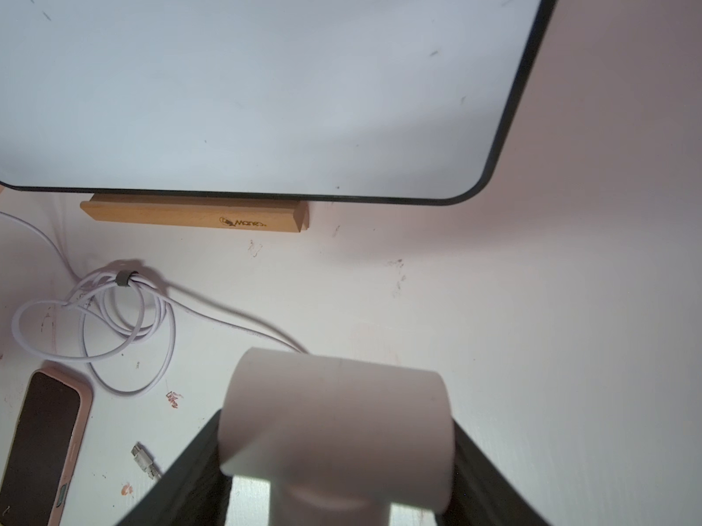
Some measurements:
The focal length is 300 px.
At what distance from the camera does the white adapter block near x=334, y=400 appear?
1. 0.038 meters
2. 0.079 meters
2
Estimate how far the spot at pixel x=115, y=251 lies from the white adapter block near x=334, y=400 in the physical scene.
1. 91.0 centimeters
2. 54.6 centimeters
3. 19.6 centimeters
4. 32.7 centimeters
4
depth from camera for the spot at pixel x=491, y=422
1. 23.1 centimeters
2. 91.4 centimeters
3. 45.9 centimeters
1
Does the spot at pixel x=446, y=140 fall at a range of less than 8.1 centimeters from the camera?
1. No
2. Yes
1
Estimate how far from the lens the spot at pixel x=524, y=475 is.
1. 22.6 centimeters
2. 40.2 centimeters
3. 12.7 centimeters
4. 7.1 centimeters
1
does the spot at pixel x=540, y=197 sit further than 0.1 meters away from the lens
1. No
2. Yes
2
